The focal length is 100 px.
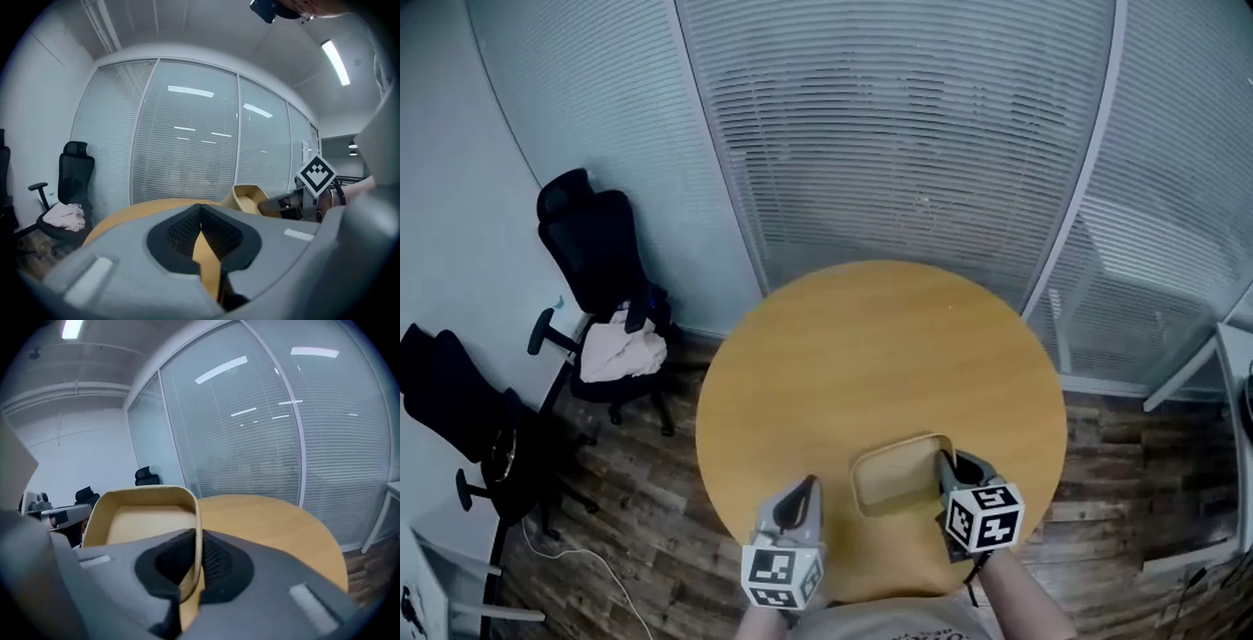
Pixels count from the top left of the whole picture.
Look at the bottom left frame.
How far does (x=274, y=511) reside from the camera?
1.470 ft

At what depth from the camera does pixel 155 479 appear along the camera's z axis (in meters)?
1.321

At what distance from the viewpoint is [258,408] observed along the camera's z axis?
531mm

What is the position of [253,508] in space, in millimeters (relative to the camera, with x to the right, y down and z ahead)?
(326, 173, 540)

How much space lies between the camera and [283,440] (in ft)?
1.682

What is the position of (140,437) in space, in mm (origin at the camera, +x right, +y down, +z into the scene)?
(-990, -718, 1387)

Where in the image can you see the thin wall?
(197, 536)

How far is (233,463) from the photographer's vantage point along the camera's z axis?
0.762 meters

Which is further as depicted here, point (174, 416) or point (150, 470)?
point (150, 470)

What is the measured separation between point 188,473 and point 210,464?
29.6 centimetres

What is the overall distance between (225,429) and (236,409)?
17.5 cm

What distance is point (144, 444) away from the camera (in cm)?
136.7

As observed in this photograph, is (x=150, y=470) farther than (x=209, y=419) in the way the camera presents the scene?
Yes

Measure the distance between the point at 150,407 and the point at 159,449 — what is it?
623 mm

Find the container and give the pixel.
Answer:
[146,520]

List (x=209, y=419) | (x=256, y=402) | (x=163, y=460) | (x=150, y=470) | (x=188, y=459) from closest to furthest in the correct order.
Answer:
(x=256, y=402)
(x=209, y=419)
(x=188, y=459)
(x=163, y=460)
(x=150, y=470)

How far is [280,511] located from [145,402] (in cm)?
192.8

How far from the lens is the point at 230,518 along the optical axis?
1.677 feet

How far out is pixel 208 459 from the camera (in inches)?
34.30

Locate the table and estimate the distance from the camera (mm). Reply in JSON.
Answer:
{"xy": [281, 517], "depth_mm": 389}
